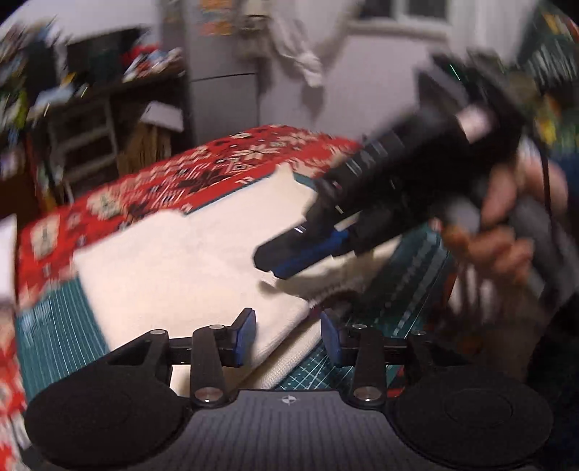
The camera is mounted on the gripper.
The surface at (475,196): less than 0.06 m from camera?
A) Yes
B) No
B)
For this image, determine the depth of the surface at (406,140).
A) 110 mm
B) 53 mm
A)
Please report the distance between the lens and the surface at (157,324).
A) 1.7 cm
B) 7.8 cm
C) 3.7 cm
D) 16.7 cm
D)
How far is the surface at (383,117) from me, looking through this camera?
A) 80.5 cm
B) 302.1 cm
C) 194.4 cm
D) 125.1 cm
D)
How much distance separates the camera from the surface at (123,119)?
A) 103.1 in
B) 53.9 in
B)
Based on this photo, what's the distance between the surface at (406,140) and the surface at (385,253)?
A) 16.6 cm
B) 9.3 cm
A)
